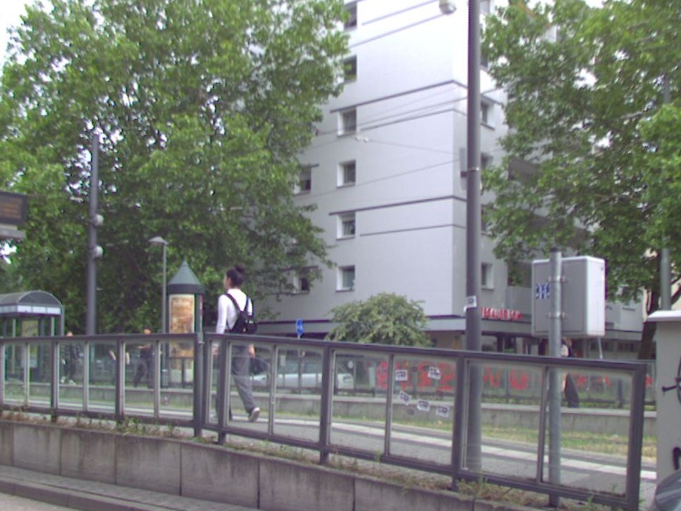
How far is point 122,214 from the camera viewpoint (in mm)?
41860

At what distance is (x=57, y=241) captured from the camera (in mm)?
37937

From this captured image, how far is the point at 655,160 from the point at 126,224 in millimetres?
23870

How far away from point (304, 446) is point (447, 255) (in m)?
33.9

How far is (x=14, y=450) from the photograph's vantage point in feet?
29.1

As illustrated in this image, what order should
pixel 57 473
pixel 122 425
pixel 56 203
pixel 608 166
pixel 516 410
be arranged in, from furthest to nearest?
pixel 56 203, pixel 608 166, pixel 516 410, pixel 57 473, pixel 122 425

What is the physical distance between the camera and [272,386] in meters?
6.50

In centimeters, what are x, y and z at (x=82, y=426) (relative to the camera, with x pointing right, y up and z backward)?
(-269, -173, -825)

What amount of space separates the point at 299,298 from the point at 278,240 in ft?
12.5

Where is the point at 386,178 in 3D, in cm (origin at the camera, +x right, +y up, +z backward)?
(233, 381, -4266)

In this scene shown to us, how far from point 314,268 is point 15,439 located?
36.4 m

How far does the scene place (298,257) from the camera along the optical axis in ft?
136

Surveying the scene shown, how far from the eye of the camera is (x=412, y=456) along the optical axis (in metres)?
6.17

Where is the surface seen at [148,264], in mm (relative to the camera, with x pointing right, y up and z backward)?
(-10725, -497, -45270)

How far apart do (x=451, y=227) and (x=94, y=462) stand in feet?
109

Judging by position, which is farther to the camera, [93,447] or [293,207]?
[293,207]

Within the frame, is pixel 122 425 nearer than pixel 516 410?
Yes

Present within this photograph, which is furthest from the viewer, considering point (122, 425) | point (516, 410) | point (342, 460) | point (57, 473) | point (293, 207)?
point (293, 207)

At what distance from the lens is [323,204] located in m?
45.2

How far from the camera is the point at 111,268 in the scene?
4522 centimetres

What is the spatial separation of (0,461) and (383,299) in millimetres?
26278

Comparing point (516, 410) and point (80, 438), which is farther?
point (516, 410)

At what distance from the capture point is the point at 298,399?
1876 cm
